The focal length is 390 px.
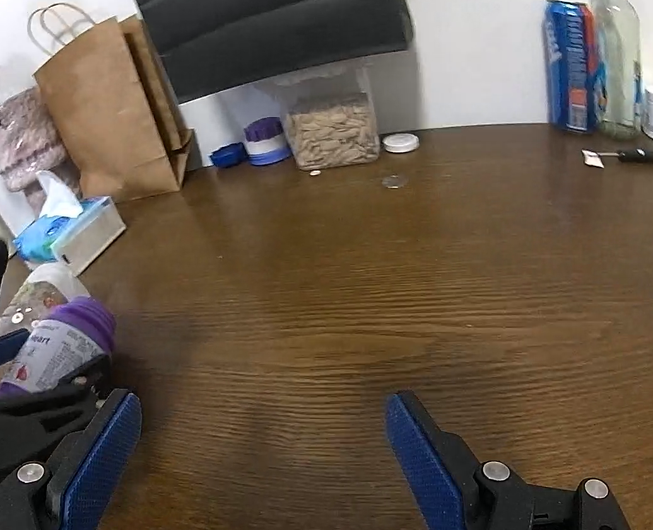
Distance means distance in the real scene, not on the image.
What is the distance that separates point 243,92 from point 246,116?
3.7 centimetres

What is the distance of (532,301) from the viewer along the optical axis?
22.2 cm

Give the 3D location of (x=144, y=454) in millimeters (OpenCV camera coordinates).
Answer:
(-104, 111, 189)

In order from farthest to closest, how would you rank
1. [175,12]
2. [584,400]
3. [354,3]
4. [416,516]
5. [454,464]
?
[175,12] > [354,3] > [584,400] > [416,516] > [454,464]

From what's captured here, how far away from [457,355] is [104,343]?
225 mm

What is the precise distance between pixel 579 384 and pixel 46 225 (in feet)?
1.732

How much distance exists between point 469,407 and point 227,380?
0.142 metres

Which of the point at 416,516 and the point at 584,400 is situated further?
the point at 584,400

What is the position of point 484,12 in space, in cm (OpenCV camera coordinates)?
(20.3, -30.2, 36.7)

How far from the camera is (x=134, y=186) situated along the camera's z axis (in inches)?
19.73

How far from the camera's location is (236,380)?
0.735ft

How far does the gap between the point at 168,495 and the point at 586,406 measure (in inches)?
8.89

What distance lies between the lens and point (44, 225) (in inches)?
14.87

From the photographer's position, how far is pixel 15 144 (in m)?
0.434

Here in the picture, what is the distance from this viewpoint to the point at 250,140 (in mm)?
481

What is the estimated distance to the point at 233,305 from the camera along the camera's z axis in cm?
28.0

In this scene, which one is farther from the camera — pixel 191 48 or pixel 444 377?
pixel 191 48

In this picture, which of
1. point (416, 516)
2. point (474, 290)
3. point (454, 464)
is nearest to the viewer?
point (454, 464)

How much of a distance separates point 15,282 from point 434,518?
57.6 centimetres

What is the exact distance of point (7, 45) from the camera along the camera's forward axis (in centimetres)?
42.0

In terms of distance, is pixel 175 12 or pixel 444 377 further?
pixel 175 12

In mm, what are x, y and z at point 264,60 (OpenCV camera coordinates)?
(-52, -196, 331)

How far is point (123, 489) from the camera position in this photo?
0.170m
